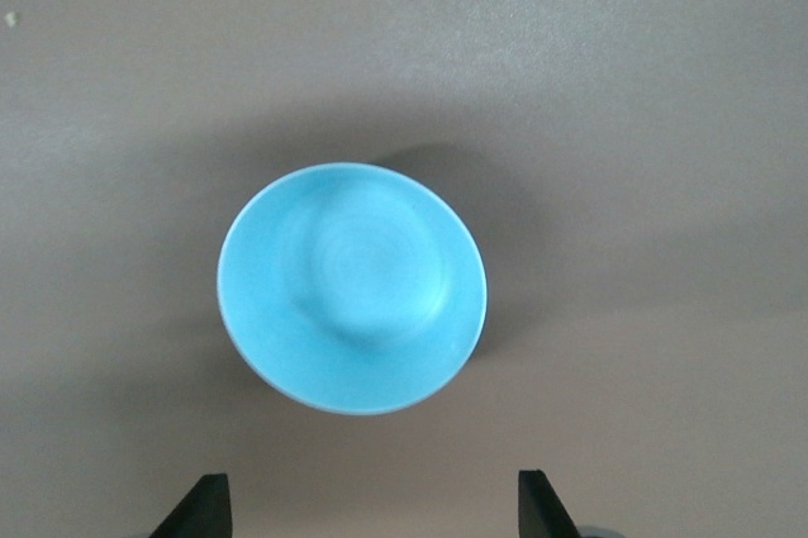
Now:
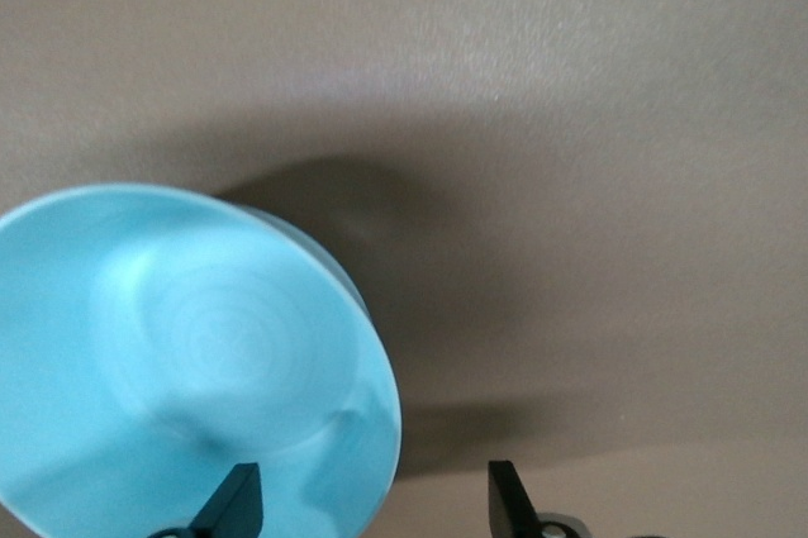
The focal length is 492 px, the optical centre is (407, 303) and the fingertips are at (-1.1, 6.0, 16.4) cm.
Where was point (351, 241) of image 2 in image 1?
[446, 192]
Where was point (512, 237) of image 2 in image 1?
[538, 185]
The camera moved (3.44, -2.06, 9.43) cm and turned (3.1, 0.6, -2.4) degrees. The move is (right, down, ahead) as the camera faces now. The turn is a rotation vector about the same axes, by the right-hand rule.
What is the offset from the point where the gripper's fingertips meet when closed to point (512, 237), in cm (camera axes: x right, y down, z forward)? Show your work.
In image 1: (538, 185)
Lens distortion: small, but there's too little parallax to triangulate reliably
Estimated depth ≈ 15.2 cm
Right of the camera = (x − centre x) × depth ÷ focal length = (512 − 407) × 15.2 ÷ 492 = 3.2 cm
Down from the camera = (y − centre y) × depth ÷ focal length = (237 − 303) × 15.2 ÷ 492 = -2.0 cm
From the fingertips = (right, down, depth) − fingertips = (3.2, -2.0, 15.2) − (-1.1, 6.0, 16.4) = (4.3, -8.0, -1.2) cm
Would closing now pinch that exact spot? no
